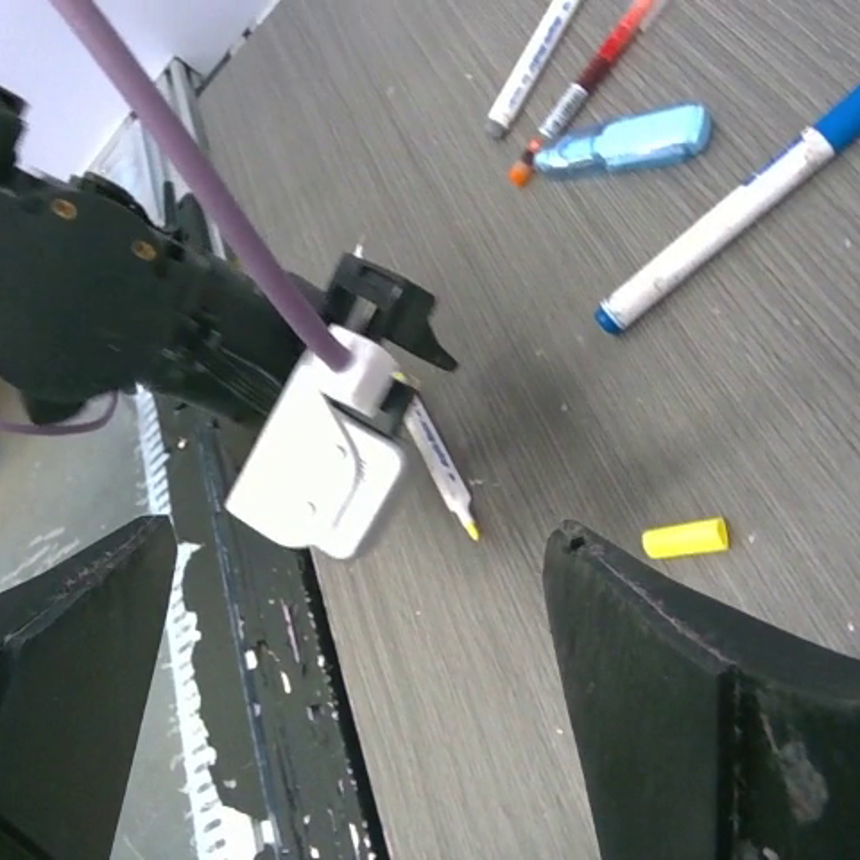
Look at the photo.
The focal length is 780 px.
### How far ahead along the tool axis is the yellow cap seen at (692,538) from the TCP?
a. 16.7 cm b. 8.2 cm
b. 8.2 cm

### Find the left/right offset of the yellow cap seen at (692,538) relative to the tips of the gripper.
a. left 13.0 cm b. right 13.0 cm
b. right 13.0 cm

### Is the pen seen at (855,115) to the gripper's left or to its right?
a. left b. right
b. right

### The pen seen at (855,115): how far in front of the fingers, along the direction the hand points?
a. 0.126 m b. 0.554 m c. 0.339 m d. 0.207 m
d. 0.207 m

